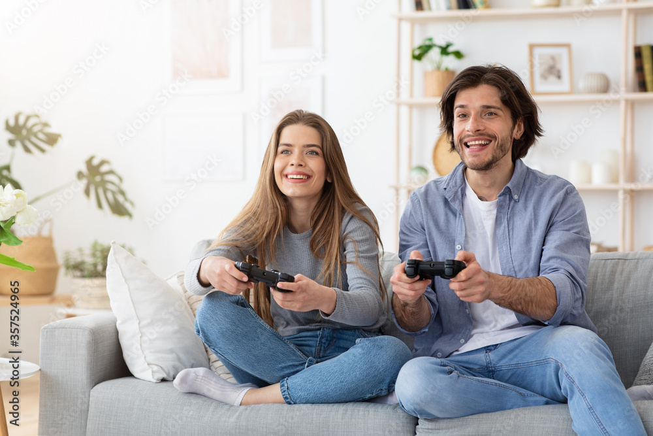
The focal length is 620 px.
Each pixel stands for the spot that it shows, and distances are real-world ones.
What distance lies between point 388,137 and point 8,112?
2216 millimetres

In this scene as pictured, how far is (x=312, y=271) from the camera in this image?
173 cm

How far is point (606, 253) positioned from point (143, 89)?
9.07 feet

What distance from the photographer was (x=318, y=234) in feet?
5.70

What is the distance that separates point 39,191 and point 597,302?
10.2ft

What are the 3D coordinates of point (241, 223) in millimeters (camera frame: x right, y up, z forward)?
(-238, -15, 1744)

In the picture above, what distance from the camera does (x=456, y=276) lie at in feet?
4.31

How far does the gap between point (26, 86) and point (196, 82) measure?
1027mm

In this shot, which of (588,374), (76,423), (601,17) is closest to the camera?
(588,374)

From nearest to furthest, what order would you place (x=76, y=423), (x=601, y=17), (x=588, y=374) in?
1. (x=588, y=374)
2. (x=76, y=423)
3. (x=601, y=17)

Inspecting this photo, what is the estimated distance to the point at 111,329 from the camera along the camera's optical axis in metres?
1.68

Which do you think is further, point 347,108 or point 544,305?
point 347,108

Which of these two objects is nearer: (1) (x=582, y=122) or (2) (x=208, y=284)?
(2) (x=208, y=284)

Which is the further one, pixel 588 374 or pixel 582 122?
pixel 582 122

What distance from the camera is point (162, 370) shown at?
1646mm

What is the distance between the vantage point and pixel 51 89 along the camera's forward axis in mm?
3674

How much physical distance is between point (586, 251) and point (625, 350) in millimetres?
364

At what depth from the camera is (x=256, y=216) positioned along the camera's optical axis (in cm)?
176

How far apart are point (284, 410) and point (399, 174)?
212 centimetres

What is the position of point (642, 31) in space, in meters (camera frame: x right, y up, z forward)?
(1.59, 0.94, 3.12)

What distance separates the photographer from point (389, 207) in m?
3.40

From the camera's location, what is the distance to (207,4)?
3.54 metres

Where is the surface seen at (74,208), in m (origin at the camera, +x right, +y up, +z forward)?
(-1.49, 0.05, 3.67)
